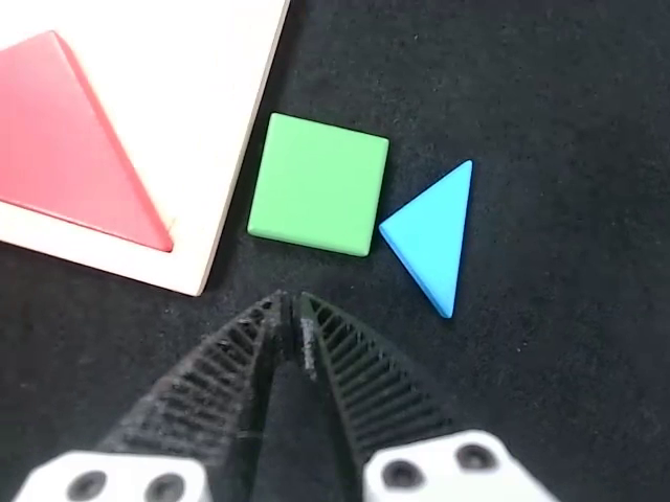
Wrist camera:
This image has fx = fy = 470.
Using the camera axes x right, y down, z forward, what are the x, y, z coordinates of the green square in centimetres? (-0.2, -2.2, 14.3)
